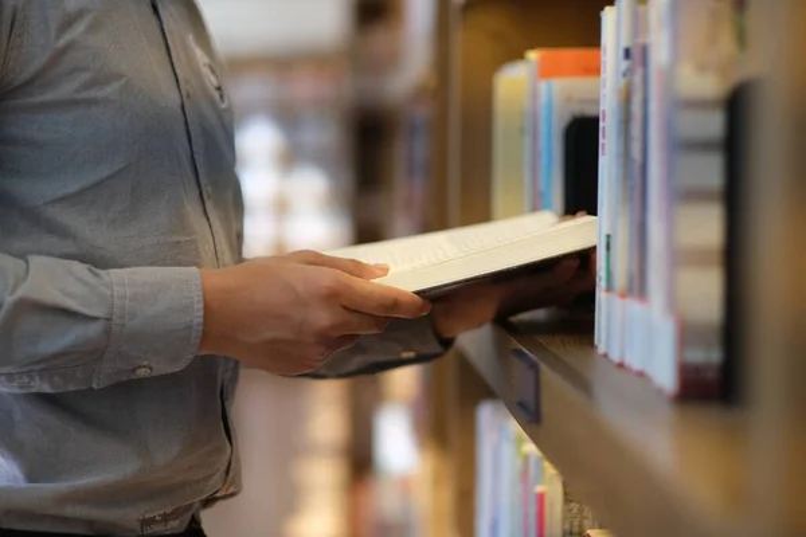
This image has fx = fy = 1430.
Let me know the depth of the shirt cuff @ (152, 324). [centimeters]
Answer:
111.9 centimeters.
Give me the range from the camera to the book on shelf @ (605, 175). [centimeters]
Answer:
104.0 centimeters.
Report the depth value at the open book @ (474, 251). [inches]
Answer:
45.3 inches.
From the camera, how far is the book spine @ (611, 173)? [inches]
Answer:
40.2 inches.
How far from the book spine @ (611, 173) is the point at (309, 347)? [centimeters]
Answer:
28.9 centimeters.
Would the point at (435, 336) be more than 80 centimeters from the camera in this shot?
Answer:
Yes.
